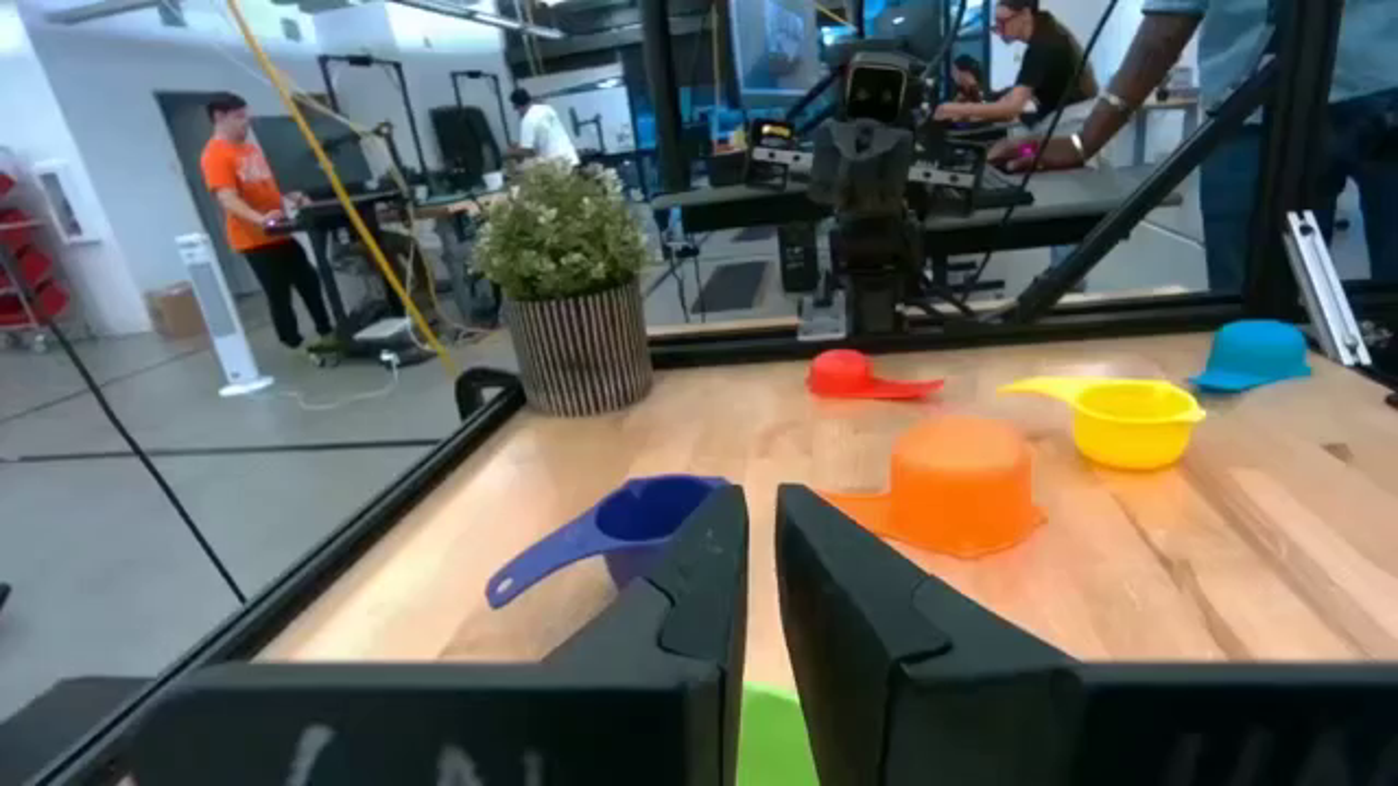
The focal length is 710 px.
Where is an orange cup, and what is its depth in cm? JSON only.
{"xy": [957, 511], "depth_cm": 39.2}
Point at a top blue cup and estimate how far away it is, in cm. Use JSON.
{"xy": [1259, 346], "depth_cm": 55.6}
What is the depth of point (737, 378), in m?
0.729
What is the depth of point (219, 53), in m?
5.244
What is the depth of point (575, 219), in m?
0.622
